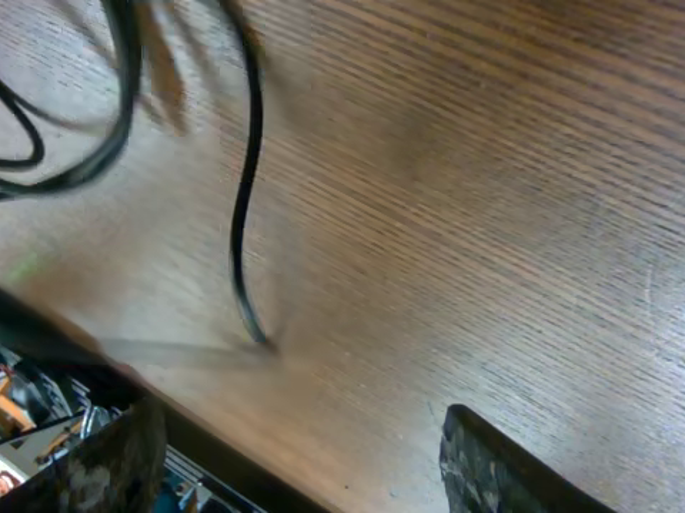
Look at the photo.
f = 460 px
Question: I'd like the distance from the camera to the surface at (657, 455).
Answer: About 13.9 centimeters

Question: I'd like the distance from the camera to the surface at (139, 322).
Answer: About 25.6 centimeters

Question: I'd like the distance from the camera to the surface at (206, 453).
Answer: About 31.2 centimeters

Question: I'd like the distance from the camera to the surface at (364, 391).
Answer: About 19.0 centimeters

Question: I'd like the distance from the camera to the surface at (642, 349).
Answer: About 11.9 centimeters

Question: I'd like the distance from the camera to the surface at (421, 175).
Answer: About 11.7 centimeters

